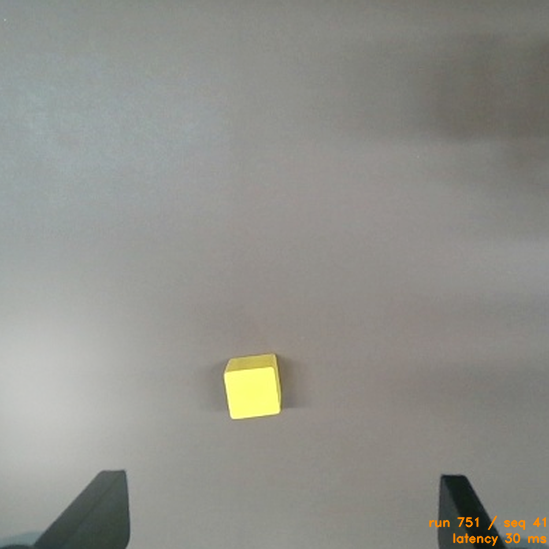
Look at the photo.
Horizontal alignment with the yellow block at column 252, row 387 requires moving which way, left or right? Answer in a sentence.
With respect to the fingers, the yellow block at column 252, row 387 is located on the left.

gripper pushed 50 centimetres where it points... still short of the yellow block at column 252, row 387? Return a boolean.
False

